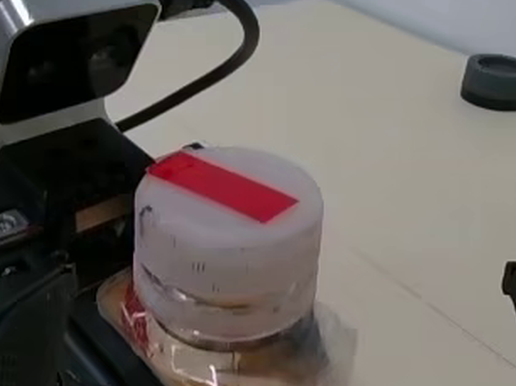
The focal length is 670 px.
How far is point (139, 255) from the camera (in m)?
0.133
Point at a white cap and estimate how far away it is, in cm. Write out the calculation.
Position in the image: (223, 272)
Endpoints: (135, 244), (319, 244)
Apparent size = 319 − 135 = 184 px
True size ≈ 3.5 cm
Depth = focal length × true size / apparent size = 670 × 3.5 / 184 = 12.7 cm
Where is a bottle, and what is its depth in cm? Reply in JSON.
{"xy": [216, 304], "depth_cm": 12.4}
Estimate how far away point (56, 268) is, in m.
0.096
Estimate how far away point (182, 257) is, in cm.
12.0
